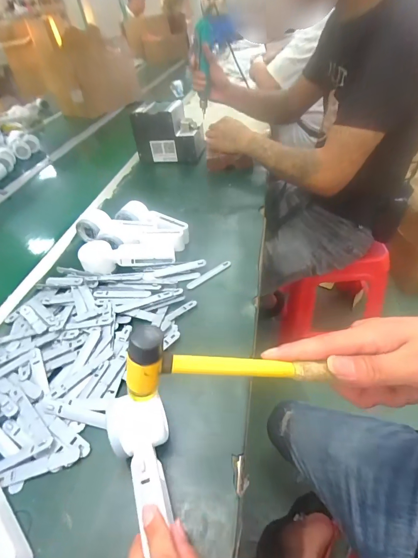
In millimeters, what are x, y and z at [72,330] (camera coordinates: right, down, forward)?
(-200, 75, 449)

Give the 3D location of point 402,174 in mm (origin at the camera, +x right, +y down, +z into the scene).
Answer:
(515, -279, 818)

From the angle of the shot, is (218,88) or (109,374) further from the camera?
(218,88)

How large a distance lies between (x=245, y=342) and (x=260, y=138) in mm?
570

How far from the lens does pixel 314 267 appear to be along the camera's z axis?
2.834ft

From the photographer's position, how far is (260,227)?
643mm

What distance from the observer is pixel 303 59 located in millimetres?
1259

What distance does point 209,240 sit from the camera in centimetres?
62.8

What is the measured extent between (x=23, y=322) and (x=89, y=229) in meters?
0.227

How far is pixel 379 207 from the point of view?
32.51 inches

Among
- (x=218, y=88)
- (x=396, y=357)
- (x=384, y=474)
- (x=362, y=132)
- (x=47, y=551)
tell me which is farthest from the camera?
(x=218, y=88)

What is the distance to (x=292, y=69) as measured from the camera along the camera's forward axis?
125.0 centimetres

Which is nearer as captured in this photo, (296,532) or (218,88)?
(296,532)

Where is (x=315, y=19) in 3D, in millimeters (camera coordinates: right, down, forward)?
(442, -1070, 1269)

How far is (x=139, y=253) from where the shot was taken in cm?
56.7

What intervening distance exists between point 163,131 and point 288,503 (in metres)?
1.134

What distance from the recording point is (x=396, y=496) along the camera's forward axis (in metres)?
0.419

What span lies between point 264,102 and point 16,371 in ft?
3.369

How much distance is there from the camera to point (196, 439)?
33.4 centimetres

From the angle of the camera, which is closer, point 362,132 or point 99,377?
point 99,377

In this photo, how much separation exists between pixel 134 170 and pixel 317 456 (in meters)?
0.837

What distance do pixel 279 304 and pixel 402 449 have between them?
31.72 inches

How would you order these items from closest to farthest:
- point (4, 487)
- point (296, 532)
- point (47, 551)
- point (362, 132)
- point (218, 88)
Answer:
point (47, 551) < point (4, 487) < point (362, 132) < point (296, 532) < point (218, 88)
